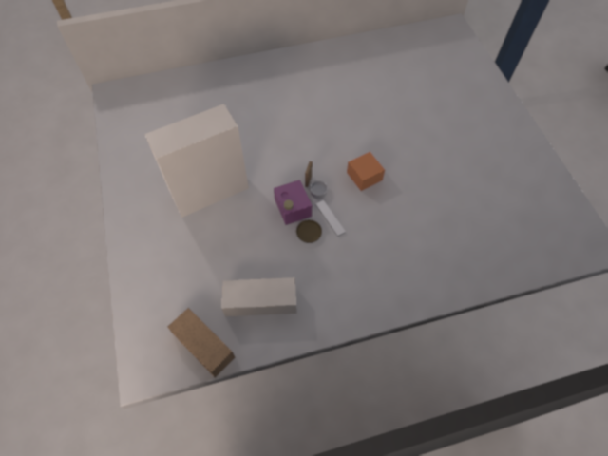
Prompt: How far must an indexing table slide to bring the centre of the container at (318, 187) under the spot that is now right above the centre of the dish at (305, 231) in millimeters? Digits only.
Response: 107

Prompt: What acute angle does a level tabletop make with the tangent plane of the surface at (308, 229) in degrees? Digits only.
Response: 0

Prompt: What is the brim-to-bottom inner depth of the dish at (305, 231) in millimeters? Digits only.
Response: 7

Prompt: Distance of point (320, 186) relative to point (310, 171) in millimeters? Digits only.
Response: 47

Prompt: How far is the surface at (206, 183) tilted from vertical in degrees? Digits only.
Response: 0

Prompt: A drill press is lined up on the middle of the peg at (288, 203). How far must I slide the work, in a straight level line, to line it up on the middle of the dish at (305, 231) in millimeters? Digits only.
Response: 58

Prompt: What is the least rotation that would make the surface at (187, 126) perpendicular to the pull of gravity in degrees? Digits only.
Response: 0

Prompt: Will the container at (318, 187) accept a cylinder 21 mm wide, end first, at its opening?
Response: yes

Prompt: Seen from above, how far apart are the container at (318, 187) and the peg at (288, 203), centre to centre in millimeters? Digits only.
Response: 93

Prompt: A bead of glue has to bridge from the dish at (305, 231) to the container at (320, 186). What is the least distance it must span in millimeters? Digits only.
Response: 60

